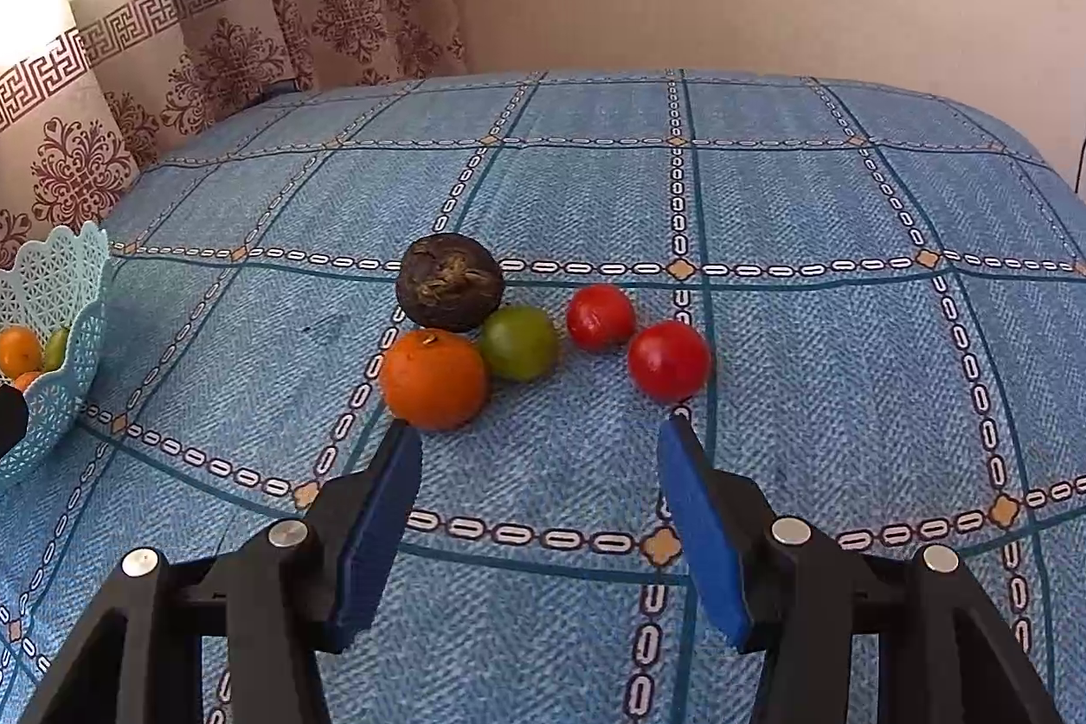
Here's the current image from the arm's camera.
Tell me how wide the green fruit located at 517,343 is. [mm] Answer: 29
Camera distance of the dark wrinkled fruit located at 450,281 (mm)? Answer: 194
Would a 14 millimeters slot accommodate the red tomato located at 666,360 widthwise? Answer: nope
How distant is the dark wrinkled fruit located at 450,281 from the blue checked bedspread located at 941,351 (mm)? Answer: 203
